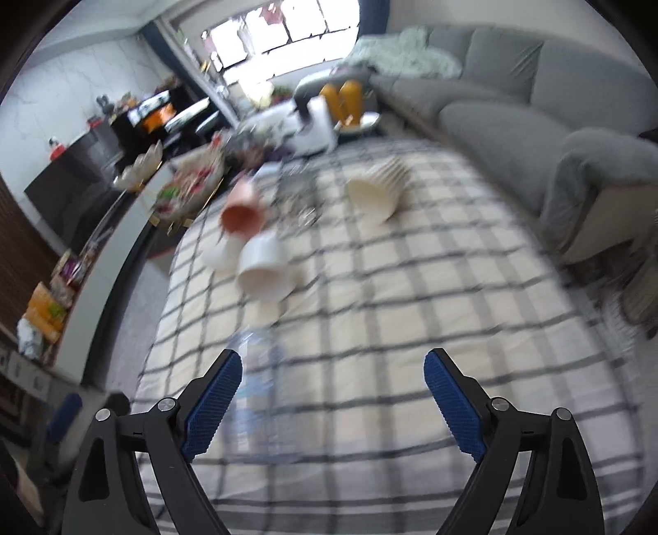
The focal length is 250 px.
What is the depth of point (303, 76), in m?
3.298
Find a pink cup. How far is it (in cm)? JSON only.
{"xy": [243, 214], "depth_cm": 38.5}
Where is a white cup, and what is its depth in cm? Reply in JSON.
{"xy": [266, 279], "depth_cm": 28.1}
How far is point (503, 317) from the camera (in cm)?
21.7
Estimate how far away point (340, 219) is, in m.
0.368
